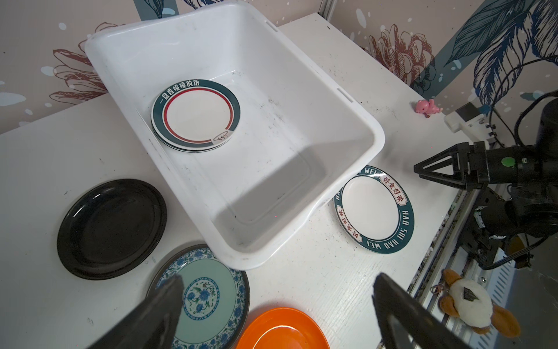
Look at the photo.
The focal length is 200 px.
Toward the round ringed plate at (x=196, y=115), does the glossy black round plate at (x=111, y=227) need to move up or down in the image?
Up.
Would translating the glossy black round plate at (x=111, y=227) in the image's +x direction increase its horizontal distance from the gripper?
No.
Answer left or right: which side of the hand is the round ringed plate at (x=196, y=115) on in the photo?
Left.
